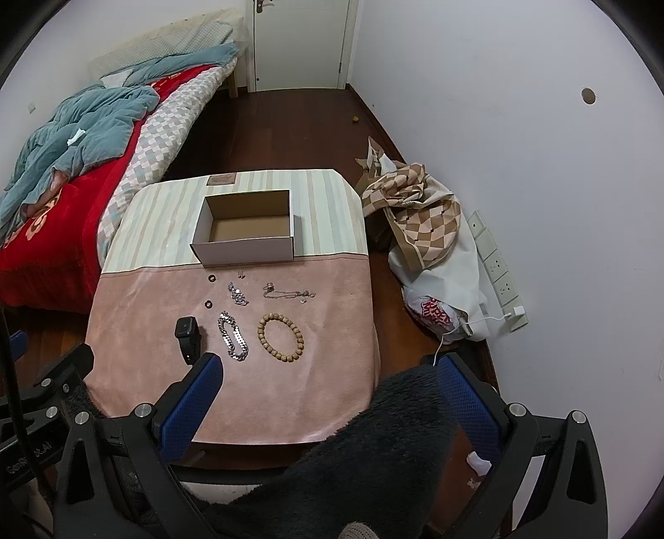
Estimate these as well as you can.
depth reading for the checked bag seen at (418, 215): 896 mm
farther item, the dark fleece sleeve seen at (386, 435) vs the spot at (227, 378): the spot at (227, 378)
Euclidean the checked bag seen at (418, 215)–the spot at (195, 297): 797 mm
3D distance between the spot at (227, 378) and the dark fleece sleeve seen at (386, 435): 252 mm
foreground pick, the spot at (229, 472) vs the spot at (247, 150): the spot at (229, 472)
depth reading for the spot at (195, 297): 419 mm
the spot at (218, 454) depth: 657 mm
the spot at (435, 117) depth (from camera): 918 mm
